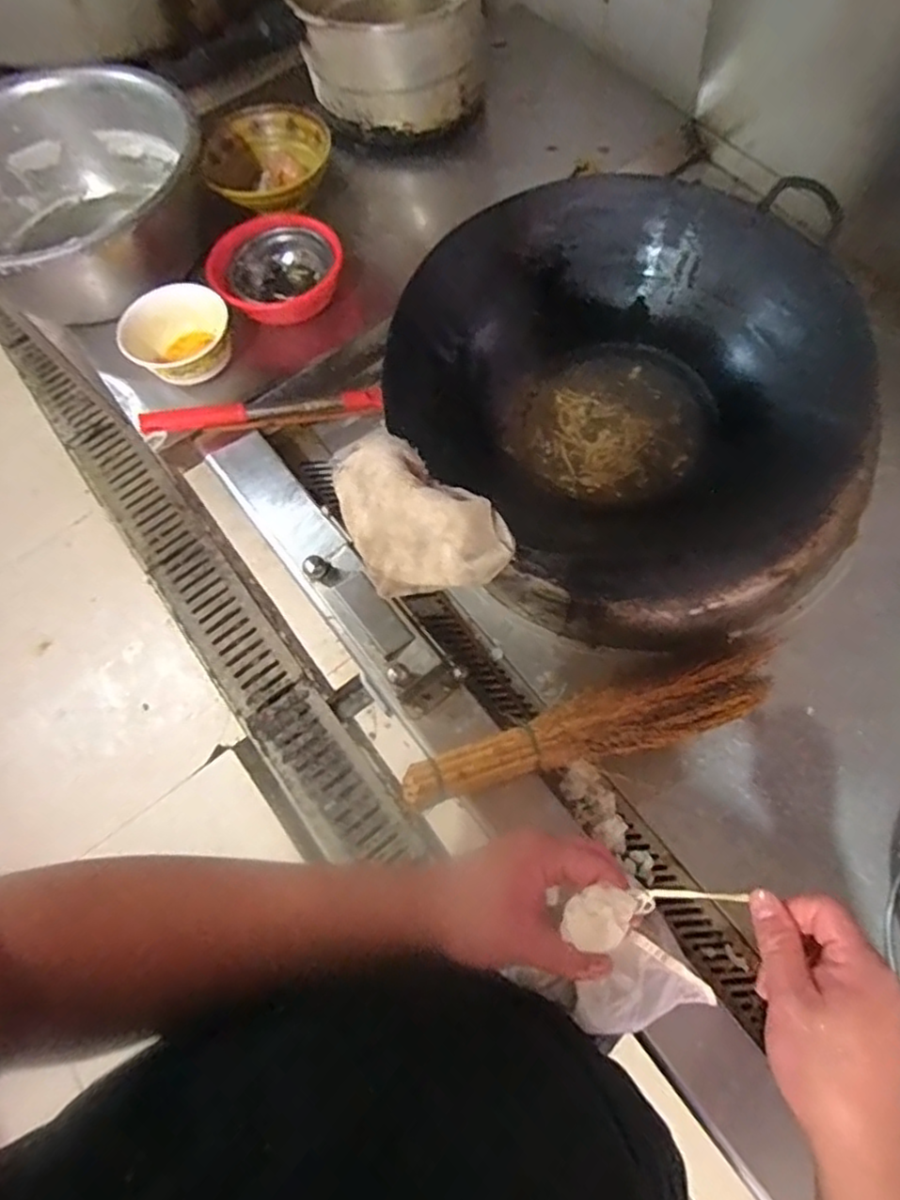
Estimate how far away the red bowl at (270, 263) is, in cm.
93.4
